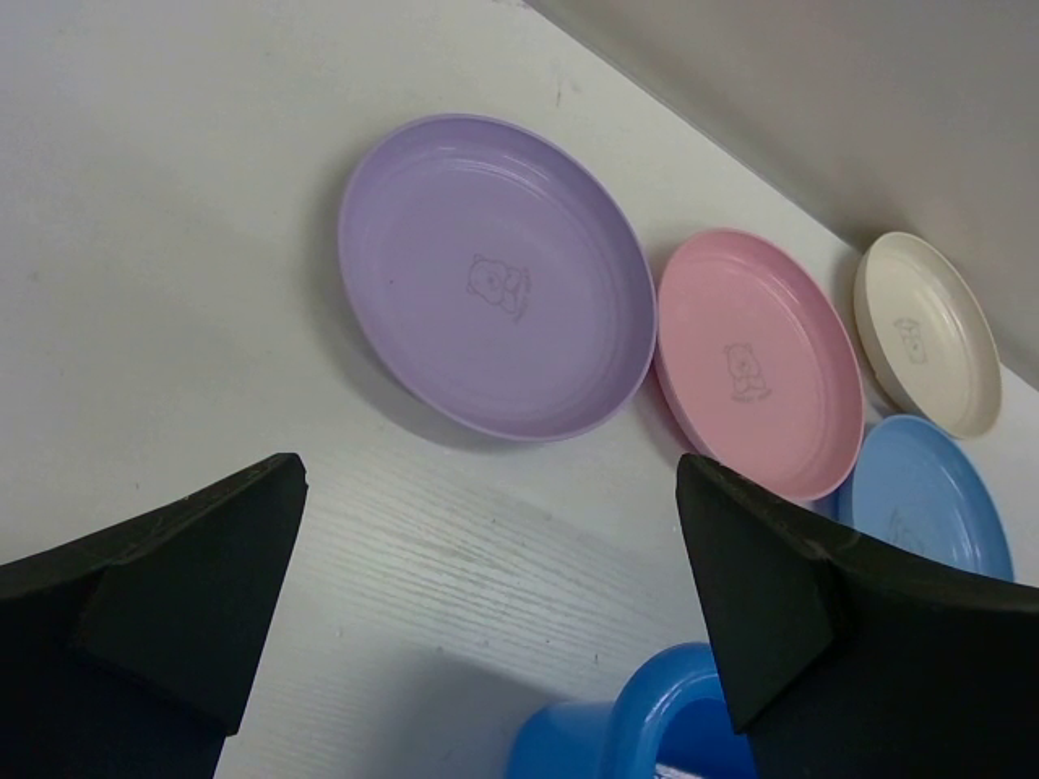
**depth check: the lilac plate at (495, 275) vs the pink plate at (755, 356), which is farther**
pink plate

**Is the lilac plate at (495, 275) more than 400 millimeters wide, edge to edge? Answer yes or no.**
no

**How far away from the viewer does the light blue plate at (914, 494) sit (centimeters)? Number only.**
51.0

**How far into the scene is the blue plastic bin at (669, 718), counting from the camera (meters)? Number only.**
0.206

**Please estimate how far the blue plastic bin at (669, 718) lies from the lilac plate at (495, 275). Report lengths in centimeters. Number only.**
25.4

